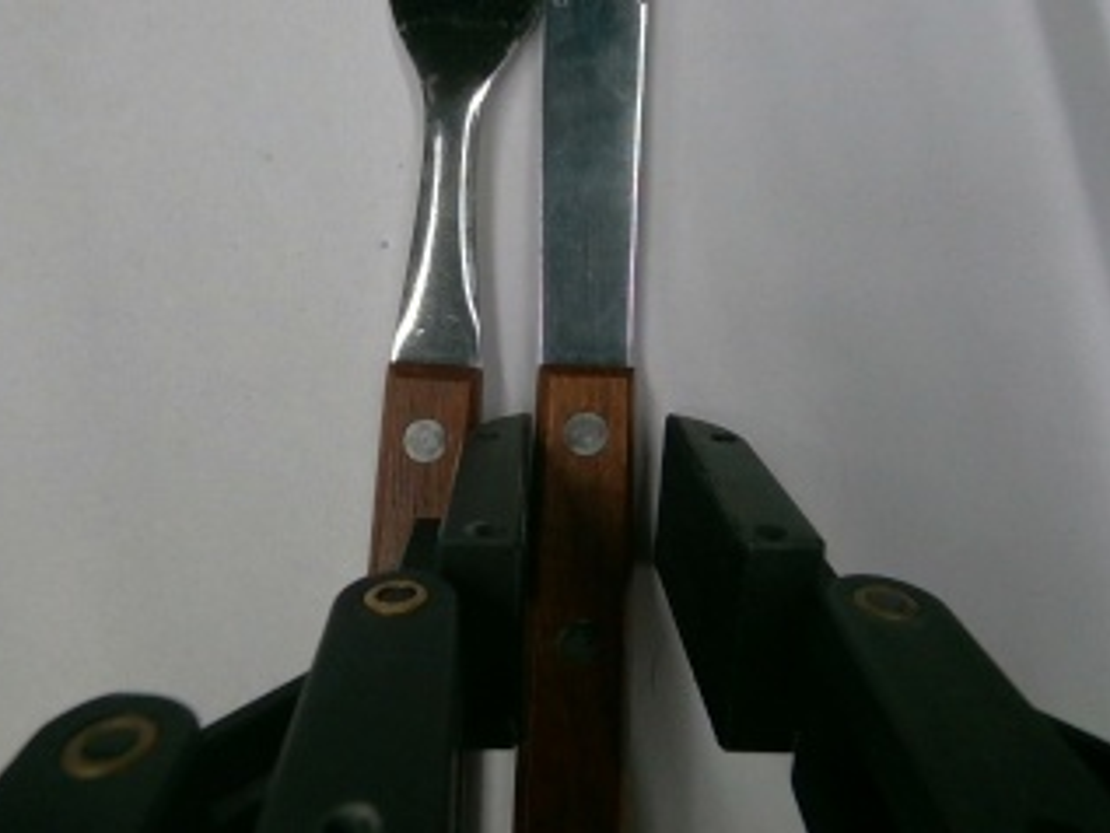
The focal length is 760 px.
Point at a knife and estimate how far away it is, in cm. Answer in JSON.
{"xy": [586, 397], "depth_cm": 8.7}
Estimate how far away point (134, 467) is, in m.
0.112
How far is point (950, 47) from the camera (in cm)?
11.1
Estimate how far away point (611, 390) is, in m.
0.087
